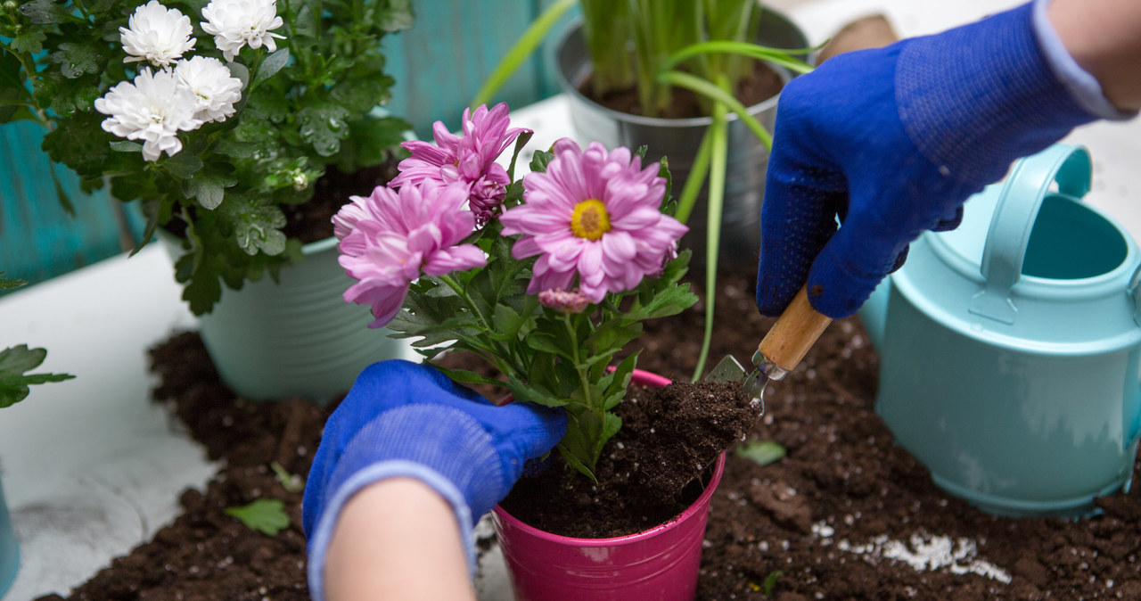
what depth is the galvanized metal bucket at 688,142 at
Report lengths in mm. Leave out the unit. 825
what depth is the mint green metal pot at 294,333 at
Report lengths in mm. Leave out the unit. 770
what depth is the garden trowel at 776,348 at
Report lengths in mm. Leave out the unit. 592
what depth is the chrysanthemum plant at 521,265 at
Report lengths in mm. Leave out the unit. 575
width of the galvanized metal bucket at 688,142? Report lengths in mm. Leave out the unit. 170
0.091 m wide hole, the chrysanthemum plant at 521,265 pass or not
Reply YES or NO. NO.
